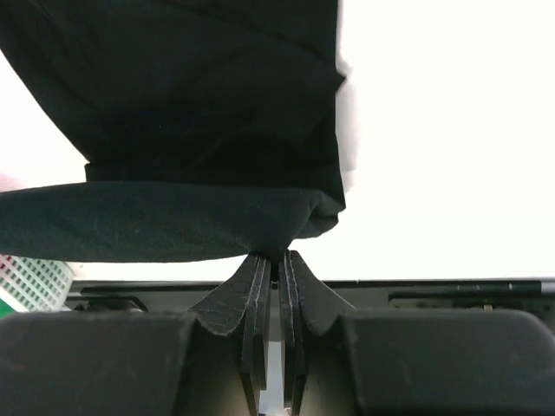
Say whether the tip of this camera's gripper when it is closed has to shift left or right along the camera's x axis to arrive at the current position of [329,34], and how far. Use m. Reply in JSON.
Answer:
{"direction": "right", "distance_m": 0.037}

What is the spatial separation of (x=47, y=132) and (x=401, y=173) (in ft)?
1.16

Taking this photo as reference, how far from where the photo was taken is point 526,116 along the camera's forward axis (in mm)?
223

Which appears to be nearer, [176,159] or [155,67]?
[155,67]

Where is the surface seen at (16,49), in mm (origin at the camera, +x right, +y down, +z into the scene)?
(-217, -132, 284)

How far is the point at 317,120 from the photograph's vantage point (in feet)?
0.85

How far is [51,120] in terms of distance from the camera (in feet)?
1.07

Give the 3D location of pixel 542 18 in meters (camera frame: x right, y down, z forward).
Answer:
(0.147, -0.104, 0.187)

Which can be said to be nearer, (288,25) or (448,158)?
(288,25)

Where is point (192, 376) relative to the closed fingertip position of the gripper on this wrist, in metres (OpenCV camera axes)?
(-0.005, -0.002, -0.115)

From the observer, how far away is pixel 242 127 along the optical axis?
0.28 metres

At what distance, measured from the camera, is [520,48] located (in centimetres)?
19.9

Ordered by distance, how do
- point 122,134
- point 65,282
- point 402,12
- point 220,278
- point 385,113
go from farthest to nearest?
point 65,282
point 220,278
point 122,134
point 385,113
point 402,12

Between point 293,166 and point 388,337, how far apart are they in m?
0.26

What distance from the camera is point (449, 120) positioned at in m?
0.24

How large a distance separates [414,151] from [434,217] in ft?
0.24

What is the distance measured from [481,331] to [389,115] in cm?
23.8

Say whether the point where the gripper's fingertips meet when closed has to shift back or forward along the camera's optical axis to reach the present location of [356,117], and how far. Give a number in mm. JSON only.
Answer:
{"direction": "forward", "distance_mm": 105}

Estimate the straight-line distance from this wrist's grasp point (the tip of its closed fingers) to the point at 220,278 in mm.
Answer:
329

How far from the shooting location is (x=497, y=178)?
0.26m

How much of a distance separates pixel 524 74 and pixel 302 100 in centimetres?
14.0

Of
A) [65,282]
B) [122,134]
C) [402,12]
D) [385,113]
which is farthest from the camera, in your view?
[65,282]

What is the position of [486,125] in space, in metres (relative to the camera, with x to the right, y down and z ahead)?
(0.146, -0.057, 0.234)

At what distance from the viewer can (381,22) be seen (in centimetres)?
20.8

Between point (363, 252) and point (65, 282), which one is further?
point (65, 282)

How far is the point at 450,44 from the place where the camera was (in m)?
0.21

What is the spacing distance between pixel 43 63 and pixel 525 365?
366 millimetres
